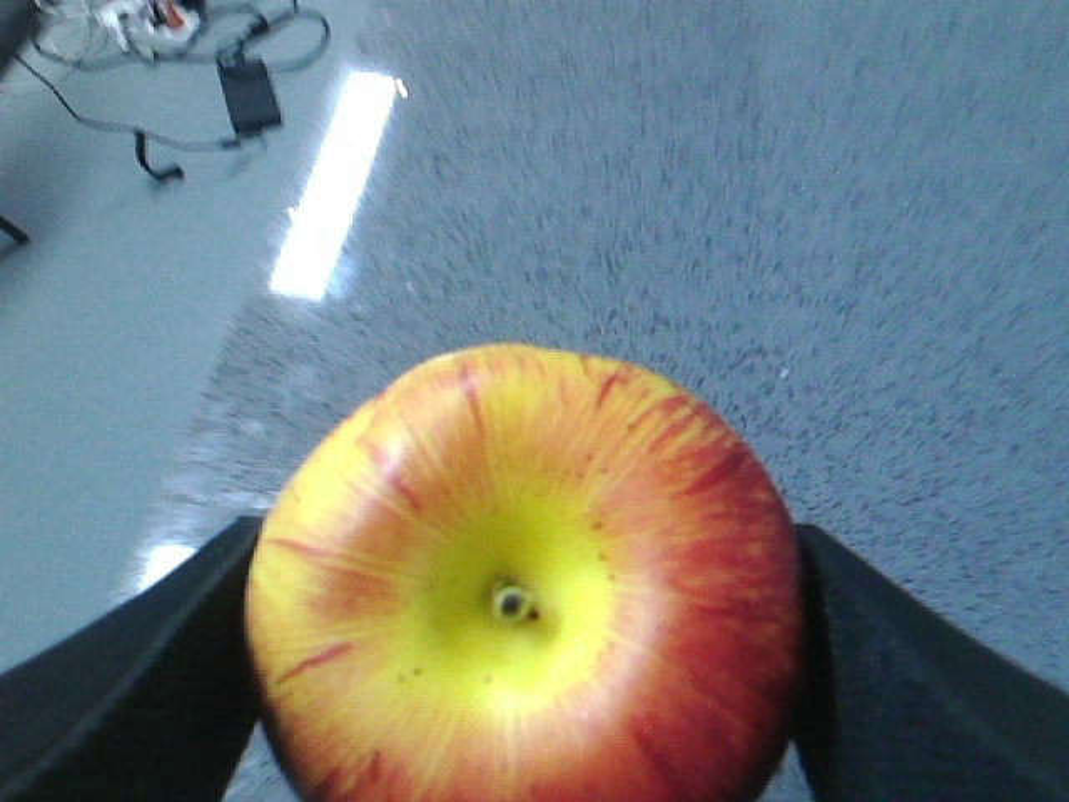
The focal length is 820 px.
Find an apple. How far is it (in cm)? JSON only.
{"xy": [525, 583], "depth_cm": 10.7}
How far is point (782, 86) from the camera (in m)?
0.507
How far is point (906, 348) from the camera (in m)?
0.398
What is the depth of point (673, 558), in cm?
10.3
